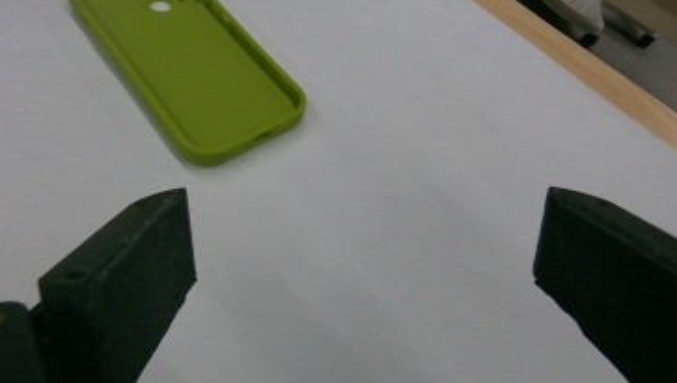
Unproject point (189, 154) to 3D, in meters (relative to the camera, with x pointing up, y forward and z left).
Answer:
(0.018, 0.197, 0.073)

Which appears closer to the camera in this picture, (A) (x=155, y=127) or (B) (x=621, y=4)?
(A) (x=155, y=127)

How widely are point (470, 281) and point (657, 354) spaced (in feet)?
0.457

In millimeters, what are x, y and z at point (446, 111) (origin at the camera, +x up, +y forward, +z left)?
(53, 270, -72)

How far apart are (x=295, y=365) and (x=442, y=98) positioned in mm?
195

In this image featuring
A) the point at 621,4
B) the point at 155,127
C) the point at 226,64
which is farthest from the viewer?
the point at 621,4

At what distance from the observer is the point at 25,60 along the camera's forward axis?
0.206m

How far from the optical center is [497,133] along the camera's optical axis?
0.271 metres

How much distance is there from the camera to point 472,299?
0.659 feet

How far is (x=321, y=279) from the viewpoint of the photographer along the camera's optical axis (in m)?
0.186

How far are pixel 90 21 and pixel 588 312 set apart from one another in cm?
26.5

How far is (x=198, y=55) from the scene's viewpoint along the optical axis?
23.8 cm

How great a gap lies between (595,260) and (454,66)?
24.5cm

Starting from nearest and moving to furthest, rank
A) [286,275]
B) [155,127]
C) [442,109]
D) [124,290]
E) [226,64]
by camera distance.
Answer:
[124,290]
[286,275]
[155,127]
[226,64]
[442,109]

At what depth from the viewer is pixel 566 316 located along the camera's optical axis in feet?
0.686

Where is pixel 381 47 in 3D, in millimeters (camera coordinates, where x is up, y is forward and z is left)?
(103, 288, -31)

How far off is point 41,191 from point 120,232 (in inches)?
5.37

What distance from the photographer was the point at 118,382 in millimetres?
66

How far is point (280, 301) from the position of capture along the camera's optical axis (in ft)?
0.578

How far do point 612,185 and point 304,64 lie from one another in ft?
0.718

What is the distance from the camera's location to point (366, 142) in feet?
0.777

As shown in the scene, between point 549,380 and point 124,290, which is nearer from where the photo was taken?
point 124,290
